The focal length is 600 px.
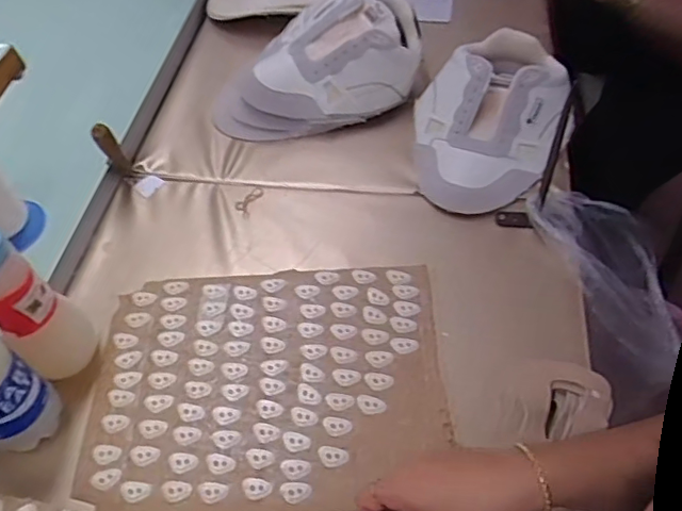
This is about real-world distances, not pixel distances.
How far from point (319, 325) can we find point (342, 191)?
0.188 meters

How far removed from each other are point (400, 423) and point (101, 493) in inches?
10.20

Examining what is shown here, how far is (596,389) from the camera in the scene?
50.8cm

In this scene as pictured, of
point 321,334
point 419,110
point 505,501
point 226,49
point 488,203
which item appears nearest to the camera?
point 505,501

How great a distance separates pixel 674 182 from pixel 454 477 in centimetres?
81.3

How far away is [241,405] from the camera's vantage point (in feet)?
1.773

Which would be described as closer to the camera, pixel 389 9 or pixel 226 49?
pixel 389 9

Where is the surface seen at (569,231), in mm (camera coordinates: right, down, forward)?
(247, -26, 645)

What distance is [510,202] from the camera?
2.166ft

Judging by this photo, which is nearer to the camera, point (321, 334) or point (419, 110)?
point (321, 334)

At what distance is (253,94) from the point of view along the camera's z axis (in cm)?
73.5

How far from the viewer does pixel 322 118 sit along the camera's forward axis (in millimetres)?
743

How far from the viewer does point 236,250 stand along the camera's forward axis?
0.650m

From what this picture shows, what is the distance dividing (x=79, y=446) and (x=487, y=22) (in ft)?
2.854

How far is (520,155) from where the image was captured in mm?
679

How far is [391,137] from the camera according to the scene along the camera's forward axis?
74.3 cm

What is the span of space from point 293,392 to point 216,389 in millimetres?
71

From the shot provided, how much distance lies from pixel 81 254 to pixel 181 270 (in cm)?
12.6

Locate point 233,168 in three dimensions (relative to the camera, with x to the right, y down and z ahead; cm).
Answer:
(-13.1, -10.7, 73.1)

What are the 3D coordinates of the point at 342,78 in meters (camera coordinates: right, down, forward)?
(0.002, -0.217, 0.728)

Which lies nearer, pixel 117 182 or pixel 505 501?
pixel 505 501

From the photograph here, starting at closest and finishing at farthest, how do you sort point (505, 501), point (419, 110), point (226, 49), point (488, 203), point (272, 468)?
point (505, 501) < point (272, 468) < point (488, 203) < point (419, 110) < point (226, 49)

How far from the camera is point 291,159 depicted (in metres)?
0.737
